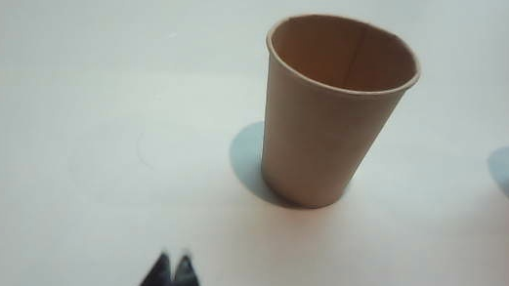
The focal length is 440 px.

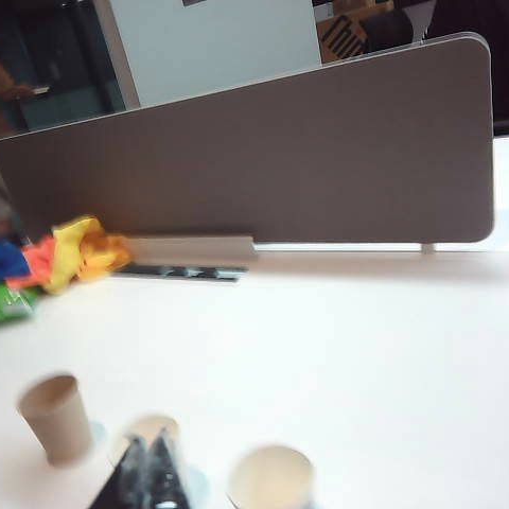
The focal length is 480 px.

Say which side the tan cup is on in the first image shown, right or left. Right.
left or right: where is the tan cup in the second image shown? Left.
